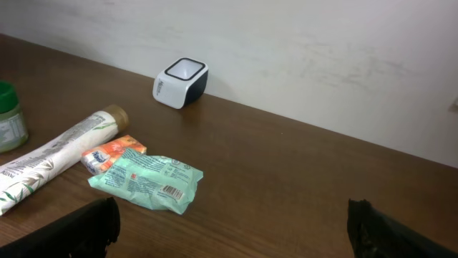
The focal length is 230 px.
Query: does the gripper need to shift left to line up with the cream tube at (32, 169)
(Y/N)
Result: Y
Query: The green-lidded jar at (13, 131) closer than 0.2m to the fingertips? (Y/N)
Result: N
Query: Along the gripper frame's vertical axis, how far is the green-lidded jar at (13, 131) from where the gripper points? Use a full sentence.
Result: In the gripper's own frame, the vertical correction needed to align with the green-lidded jar at (13, 131) is 2.6in down.
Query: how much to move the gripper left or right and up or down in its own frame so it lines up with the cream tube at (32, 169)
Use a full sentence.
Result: To center the cream tube at (32, 169) on the tool axis, the gripper moves 9.1in to the left and 3.4in down.
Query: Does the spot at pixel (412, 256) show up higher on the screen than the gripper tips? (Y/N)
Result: N.
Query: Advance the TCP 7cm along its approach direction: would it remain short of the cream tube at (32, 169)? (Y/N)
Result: Y
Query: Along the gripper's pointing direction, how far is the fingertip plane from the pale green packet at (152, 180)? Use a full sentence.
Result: The fingertips would draw even with the pale green packet at (152, 180) after a forward move of 6.5in.
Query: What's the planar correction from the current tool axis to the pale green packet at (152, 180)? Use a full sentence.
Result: In the gripper's own frame, pointing the fingers straight at the pale green packet at (152, 180) calls for a shift of 3.7in to the left and 4.3in down.
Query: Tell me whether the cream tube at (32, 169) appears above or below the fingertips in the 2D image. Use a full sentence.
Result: The cream tube at (32, 169) appears above the fingertips in the 2D image.
